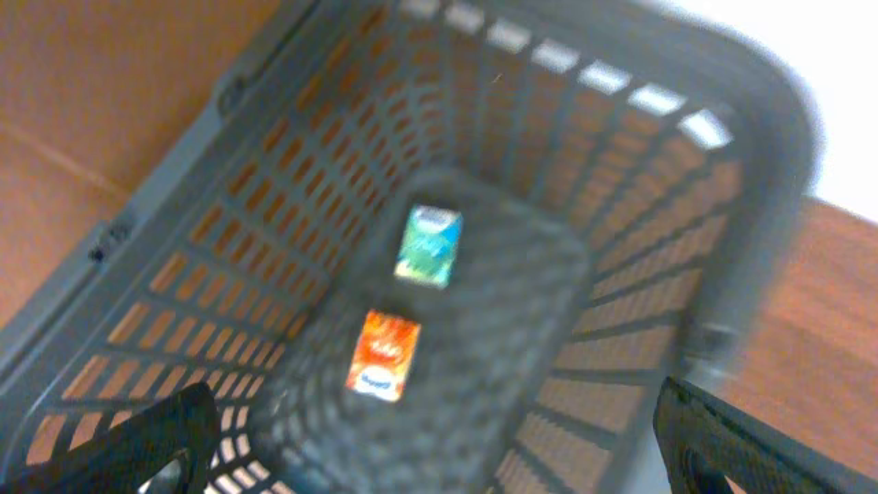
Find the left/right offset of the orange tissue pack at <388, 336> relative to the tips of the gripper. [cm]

Left: 5 cm.

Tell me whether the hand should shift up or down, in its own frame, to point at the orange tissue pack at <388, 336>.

Down.

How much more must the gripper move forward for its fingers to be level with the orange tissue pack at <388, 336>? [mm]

274 mm.

